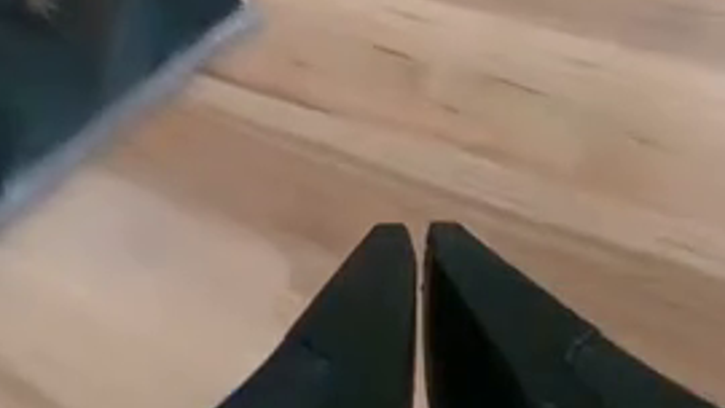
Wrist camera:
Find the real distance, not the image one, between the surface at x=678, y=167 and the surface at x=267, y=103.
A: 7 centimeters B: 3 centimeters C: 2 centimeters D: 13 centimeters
D: 13 centimeters
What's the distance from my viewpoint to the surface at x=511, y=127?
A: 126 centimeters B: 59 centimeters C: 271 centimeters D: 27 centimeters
D: 27 centimeters
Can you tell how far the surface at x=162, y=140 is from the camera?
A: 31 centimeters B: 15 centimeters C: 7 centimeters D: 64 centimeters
A: 31 centimeters
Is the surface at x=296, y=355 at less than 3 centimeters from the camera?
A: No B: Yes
A: No
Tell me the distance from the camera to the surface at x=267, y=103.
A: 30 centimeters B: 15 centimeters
A: 30 centimeters
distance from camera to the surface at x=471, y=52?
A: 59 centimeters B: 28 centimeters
B: 28 centimeters
